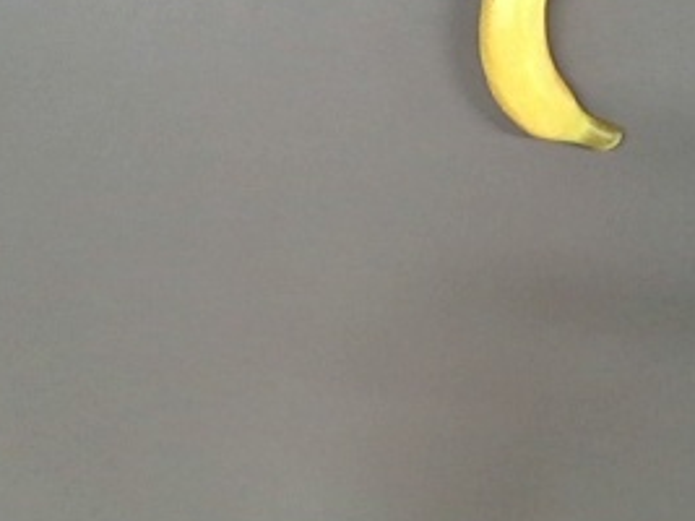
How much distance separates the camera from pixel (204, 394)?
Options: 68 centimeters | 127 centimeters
68 centimeters
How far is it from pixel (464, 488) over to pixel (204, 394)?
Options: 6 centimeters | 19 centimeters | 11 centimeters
19 centimeters
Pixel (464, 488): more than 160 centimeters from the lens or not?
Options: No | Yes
No
